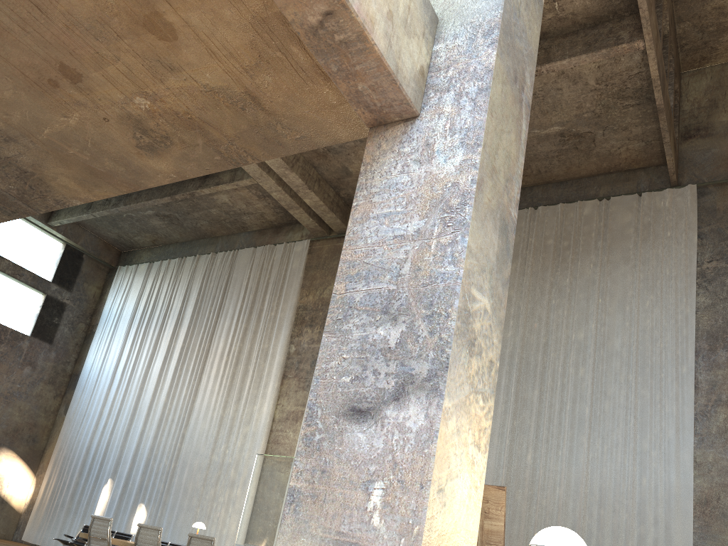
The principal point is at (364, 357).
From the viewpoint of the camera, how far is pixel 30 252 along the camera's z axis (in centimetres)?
4228

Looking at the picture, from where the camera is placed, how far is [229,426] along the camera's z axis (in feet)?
48.9

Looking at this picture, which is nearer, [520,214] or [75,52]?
[75,52]

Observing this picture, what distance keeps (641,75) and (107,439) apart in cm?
1501

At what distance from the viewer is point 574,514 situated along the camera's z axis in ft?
33.9

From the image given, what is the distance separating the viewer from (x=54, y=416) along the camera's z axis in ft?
61.9

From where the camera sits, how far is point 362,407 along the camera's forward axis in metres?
2.88

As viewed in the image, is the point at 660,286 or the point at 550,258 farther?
the point at 550,258

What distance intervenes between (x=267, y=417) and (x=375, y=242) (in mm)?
11622

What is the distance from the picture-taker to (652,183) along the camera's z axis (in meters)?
12.0

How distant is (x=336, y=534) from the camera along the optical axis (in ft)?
8.84

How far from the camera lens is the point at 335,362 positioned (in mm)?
3063

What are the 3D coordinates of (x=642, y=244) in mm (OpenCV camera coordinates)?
(5131, -2088, 11518)

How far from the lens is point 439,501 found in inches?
104

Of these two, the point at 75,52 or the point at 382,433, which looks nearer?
the point at 382,433

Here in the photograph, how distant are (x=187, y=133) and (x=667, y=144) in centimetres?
907

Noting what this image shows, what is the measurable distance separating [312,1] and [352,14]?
0.19 metres

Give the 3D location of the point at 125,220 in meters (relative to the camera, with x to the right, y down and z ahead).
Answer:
(-7.03, -4.05, 18.42)

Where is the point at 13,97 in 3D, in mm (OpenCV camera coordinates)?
(-2704, -2007, 4814)

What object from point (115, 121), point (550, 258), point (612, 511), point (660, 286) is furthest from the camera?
point (550, 258)

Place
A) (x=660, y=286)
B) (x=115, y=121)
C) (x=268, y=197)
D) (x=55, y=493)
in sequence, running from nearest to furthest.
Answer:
(x=115, y=121) < (x=660, y=286) < (x=268, y=197) < (x=55, y=493)

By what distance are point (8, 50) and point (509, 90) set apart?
3.44 m

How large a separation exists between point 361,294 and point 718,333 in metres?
9.37
